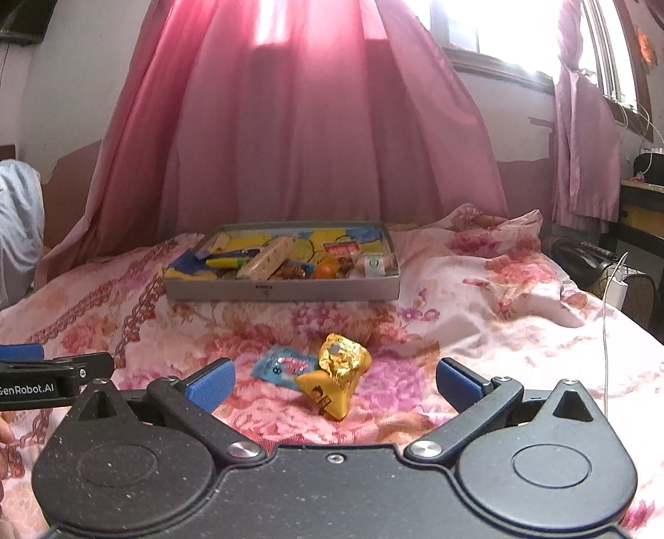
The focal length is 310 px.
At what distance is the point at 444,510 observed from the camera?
0.132 ft

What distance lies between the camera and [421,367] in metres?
0.361

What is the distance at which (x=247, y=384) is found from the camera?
1.107 ft

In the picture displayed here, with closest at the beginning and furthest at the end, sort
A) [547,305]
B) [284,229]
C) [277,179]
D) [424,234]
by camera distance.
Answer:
[547,305] < [424,234] < [284,229] < [277,179]

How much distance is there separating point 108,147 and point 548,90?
3.883 ft

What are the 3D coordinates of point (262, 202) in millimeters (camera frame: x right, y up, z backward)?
(-198, 227, -804)

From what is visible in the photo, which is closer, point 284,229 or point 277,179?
point 284,229

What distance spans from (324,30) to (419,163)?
1.396 ft

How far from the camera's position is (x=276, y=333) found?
1.360ft

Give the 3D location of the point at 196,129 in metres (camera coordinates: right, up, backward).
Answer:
(-0.340, 0.385, -0.635)

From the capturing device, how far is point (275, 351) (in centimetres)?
38.8

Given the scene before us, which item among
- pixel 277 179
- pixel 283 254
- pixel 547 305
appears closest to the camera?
pixel 547 305

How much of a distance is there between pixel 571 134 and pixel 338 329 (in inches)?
32.87

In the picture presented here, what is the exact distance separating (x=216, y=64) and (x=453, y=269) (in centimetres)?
71.6

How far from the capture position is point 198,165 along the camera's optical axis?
0.686 meters

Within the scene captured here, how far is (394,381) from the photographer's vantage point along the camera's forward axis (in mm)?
342

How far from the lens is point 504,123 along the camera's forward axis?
2.246 feet

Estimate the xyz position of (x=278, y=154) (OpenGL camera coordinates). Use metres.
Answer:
(-0.150, 0.347, -0.752)

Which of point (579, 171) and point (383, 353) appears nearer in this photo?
point (383, 353)

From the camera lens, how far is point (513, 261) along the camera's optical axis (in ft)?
1.730

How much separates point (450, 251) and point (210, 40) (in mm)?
740

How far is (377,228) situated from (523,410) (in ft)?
1.876
